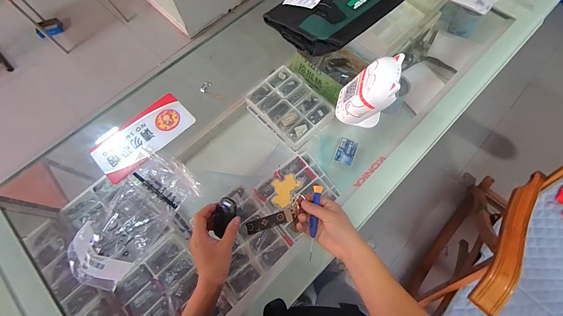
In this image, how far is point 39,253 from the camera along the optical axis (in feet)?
2.122

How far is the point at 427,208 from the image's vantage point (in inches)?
52.22

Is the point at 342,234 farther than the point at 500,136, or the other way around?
the point at 500,136

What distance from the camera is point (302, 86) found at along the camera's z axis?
2.817 ft

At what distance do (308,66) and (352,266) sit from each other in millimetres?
630

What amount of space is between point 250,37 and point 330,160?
486 mm

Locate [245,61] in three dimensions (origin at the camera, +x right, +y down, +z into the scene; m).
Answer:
(-0.124, -0.334, 0.927)

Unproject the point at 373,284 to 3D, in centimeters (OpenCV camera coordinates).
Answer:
(13.3, 18.1, 38.6)

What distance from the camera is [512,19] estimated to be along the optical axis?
625 mm

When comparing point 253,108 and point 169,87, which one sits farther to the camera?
point 169,87

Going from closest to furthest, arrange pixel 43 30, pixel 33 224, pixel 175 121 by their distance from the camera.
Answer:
pixel 175 121, pixel 33 224, pixel 43 30

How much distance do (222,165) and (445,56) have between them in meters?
0.858

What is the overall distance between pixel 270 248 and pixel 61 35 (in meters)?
2.018

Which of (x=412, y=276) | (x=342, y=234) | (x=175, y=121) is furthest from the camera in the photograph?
(x=412, y=276)

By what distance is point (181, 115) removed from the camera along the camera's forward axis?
1.894ft

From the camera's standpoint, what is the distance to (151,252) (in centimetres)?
64.3

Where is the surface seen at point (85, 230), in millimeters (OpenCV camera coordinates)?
(-330, 122, 476)

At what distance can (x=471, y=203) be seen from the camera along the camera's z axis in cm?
121.6

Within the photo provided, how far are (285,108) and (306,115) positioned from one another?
73 mm

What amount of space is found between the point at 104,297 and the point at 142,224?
270mm

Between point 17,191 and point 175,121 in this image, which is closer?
point 175,121

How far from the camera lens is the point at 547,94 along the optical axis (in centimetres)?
148.7

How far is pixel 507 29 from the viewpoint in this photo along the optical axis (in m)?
0.617
